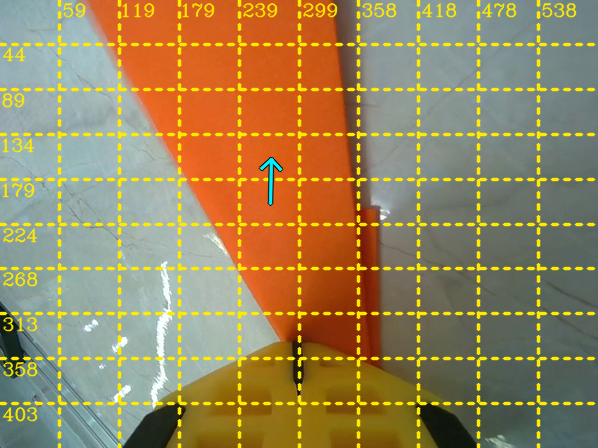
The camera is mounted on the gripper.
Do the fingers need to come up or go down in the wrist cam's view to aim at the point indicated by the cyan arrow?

up

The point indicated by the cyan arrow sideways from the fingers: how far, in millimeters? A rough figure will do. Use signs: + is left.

+6

